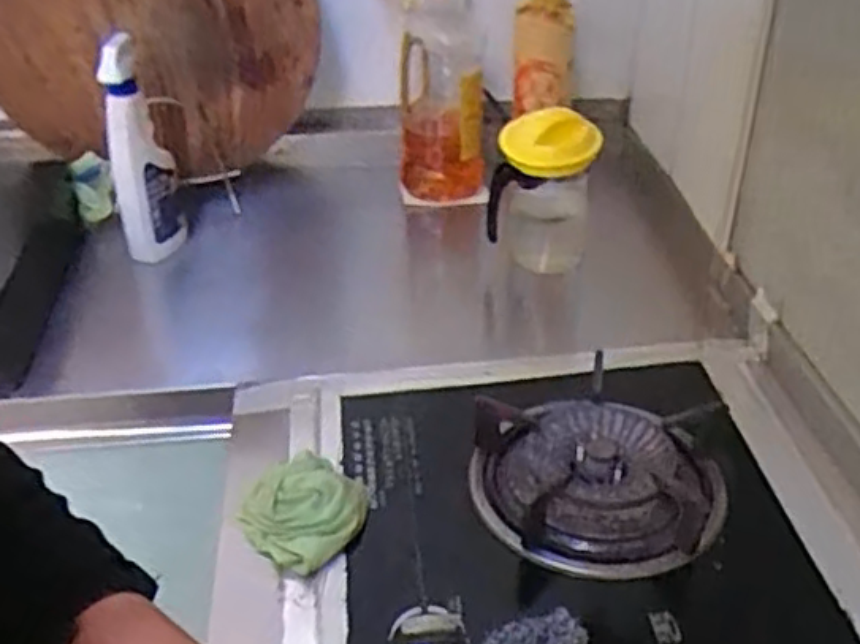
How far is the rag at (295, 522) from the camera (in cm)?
71.5
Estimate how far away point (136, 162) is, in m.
0.986
